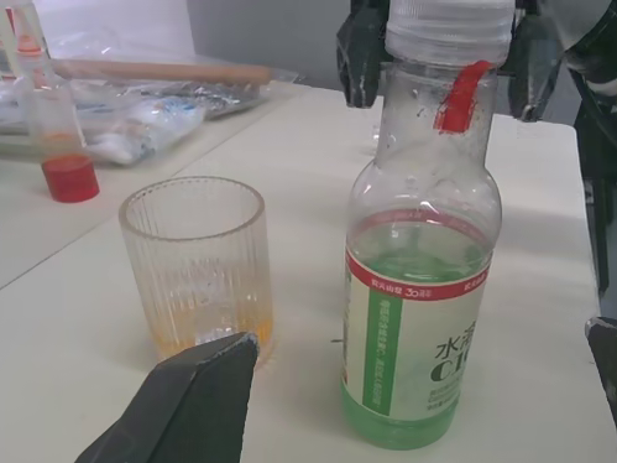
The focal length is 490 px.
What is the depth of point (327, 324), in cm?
31.2
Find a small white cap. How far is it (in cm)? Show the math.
Location: (432, 31)
Endpoints: (387, 32), (511, 32)
Apparent size = 511 - 387 = 124 px
Real size ≈ 3.8 cm
Depth = focal length * real size / apparent size = 490 * 3.8 / 124 = 15.0 cm
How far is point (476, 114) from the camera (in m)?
0.163
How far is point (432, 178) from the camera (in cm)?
17.6
